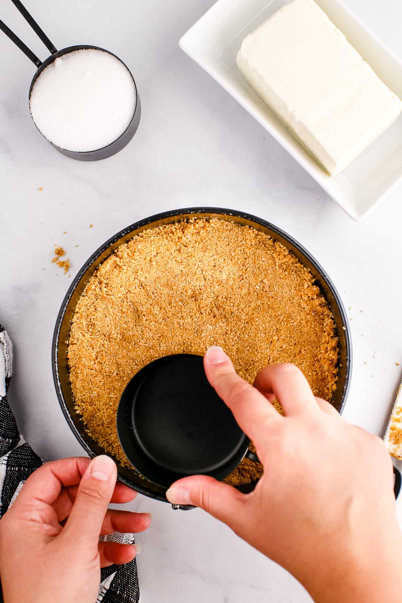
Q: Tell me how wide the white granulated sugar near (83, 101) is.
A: approximately 0.075 m
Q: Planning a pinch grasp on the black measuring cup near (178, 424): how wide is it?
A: approximately 0.092 m
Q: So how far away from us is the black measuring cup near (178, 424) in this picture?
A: approximately 0.401 m
